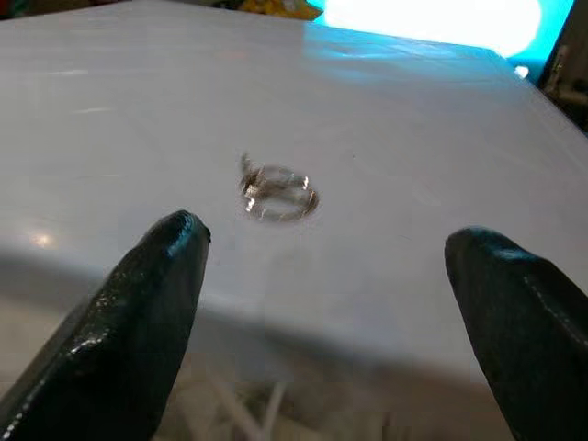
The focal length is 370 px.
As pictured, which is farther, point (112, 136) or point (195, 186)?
point (112, 136)

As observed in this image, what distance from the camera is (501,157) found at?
310 millimetres

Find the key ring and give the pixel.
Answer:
(278,193)

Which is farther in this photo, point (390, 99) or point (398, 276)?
point (390, 99)

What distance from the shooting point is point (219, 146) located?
275mm

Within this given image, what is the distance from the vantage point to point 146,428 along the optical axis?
0.07 metres

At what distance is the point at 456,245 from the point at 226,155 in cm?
19.5

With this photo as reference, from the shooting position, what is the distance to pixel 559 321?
0.206ft

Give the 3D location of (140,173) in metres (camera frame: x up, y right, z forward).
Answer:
(0.029, -0.098, 0.236)

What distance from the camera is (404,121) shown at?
1.179 feet

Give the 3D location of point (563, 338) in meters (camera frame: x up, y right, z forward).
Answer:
(-0.020, 0.045, 0.062)

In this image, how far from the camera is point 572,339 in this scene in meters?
0.06

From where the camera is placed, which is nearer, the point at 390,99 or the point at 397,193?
the point at 397,193

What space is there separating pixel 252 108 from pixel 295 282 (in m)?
0.23

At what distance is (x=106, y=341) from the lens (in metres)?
0.06

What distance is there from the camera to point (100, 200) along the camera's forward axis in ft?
0.68

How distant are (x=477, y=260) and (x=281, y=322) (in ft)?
0.29

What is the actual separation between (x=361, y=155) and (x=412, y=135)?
2.98 inches
